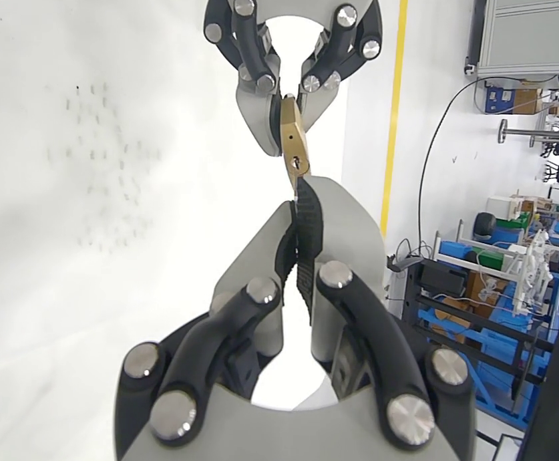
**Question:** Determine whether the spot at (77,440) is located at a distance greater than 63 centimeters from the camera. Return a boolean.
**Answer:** false

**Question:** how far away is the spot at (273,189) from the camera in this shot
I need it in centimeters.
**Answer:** 41.1

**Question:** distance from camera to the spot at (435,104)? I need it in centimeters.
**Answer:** 237.2

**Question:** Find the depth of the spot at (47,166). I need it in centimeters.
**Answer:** 24.1

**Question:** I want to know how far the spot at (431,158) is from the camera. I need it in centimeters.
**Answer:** 252.9

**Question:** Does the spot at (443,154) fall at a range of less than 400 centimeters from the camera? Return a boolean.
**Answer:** true

